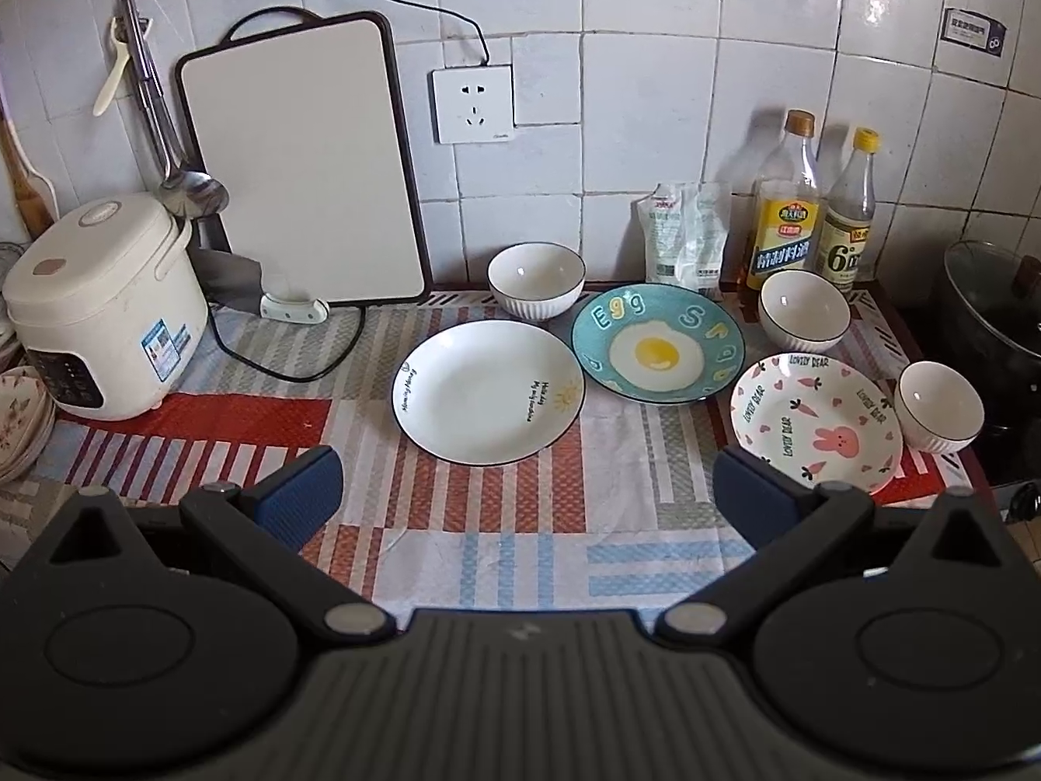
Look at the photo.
Hey, how wide's the white plate at (x=489, y=392)? Give it in cm. Return JSON. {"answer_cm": 20.3}
Say how far the table at (x=485, y=536) is from the white plate at (x=489, y=392). Give it in cm. Return JSON. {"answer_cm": 17.4}
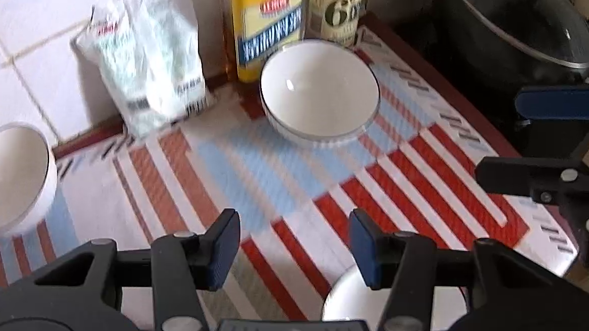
Hey, how wide's the white ribbed bowl at (x=319, y=93)? Give it in cm. Return JSON. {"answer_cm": 12.0}
Say how far the white bag at (x=147, y=59) is from the white ribbed bowl at (x=319, y=93). Give it in cm. Return JSON. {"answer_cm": 18.2}
